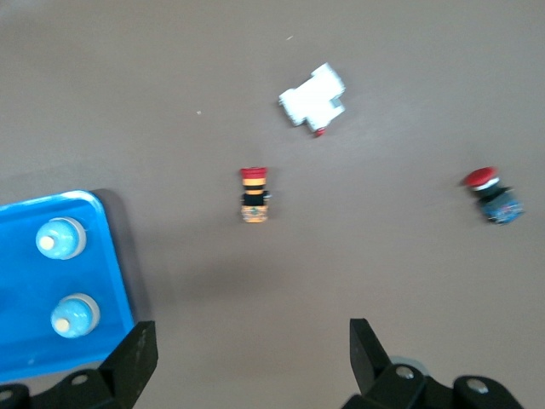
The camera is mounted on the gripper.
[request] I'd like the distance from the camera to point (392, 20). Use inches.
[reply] 18.0 in
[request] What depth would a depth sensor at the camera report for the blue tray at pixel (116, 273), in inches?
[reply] 18.8 in
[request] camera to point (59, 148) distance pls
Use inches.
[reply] 19.5 in
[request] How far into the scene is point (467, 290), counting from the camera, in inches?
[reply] 19.5 in
